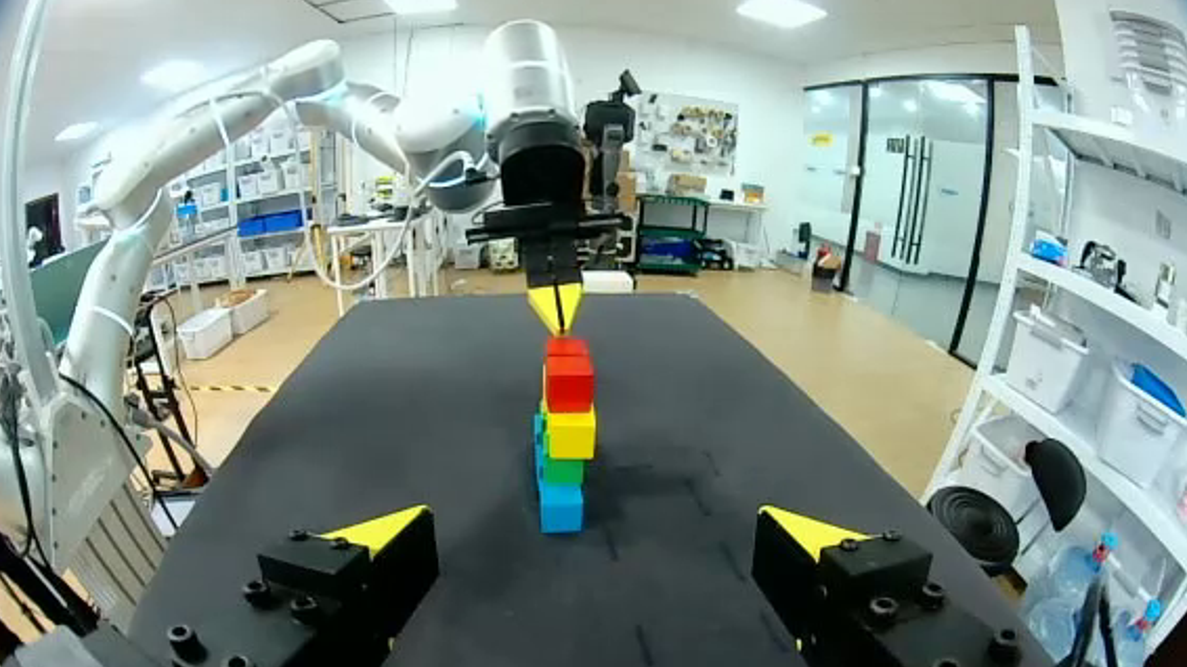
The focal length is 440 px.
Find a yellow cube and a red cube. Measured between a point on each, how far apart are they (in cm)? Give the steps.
Yellow cube: at (571, 431), depth: about 29.4 cm
Red cube: at (567, 372), depth: about 29.7 cm
Offset in the image plane: about 3.9 cm
Depth offset = 29.7 - 29.4 = 0.3 cm
Distance = sqrt(offset in the image plane^2 + depth offset^2) = sqrt(3.9^2 + 0.3^2) = 3.9 cm
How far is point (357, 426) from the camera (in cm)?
40.7
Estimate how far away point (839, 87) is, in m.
3.74
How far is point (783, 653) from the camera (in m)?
0.22
